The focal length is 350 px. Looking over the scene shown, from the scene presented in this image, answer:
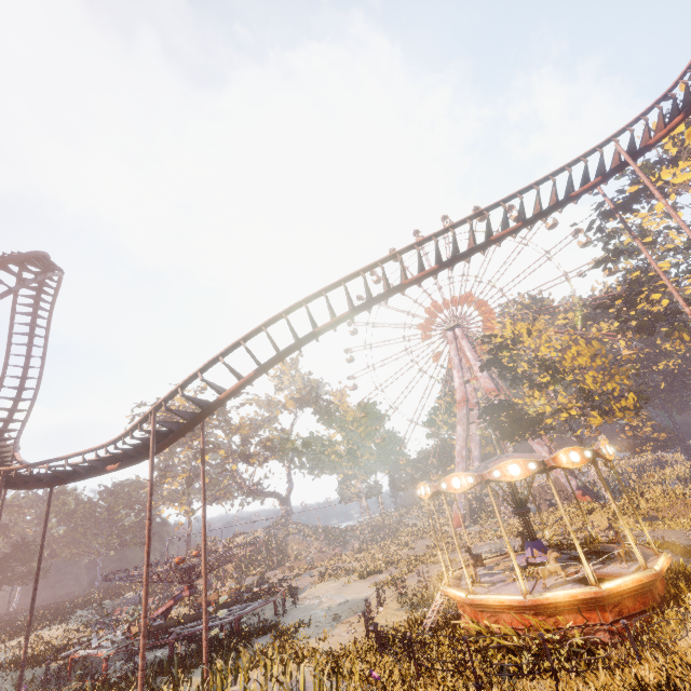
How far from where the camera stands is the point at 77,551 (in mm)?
65188

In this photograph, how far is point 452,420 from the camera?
6097 centimetres

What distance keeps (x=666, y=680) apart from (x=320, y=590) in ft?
75.6

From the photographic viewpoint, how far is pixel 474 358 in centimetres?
4991

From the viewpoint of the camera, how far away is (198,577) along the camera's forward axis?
23.5m

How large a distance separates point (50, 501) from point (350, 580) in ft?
62.9

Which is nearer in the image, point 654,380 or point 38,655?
point 38,655

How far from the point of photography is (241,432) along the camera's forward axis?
5244 cm

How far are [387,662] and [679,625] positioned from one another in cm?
865

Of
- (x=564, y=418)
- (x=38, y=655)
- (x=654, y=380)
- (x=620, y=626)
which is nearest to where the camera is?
(x=620, y=626)

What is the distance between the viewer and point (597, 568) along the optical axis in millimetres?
11930

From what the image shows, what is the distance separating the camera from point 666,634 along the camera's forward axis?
9383mm

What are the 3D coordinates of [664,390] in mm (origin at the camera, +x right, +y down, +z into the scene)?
(48192, 6768, 52188)

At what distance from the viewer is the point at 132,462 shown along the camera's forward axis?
52.2ft

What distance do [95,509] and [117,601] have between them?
114 ft

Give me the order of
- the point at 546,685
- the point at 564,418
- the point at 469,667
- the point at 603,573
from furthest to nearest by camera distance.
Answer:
the point at 564,418 → the point at 603,573 → the point at 469,667 → the point at 546,685

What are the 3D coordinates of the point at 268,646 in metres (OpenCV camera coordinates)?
(-3.25, 12.66, 14.55)

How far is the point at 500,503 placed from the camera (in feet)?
145

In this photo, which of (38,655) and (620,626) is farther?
(38,655)

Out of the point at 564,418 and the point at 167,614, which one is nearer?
the point at 167,614

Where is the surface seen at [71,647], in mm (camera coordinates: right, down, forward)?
(-16401, 18083, 20703)

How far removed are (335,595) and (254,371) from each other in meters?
18.5

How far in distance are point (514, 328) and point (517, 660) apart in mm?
29349
